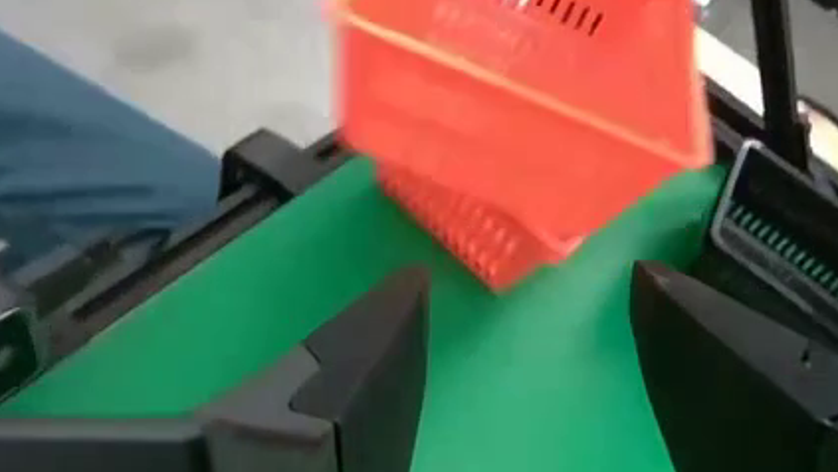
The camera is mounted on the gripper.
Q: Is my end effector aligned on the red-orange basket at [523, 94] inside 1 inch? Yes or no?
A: yes
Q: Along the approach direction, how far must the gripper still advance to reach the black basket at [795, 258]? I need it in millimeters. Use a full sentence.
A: Counting only the direction the gripper points, the black basket at [795, 258] is ahead of the jaw tips by 270 millimeters.
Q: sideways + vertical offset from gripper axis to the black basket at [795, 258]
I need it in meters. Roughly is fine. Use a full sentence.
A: Aligning the claw with the black basket at [795, 258] in the gripper frame takes 0.20 meters to the right and 0.14 meters down.
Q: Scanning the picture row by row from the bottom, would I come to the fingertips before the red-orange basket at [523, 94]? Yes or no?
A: Yes.
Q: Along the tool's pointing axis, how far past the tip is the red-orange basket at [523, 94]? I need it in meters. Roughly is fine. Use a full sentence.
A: Measured along the approach axis, the fingertips are short of the red-orange basket at [523, 94] by 0.10 meters.
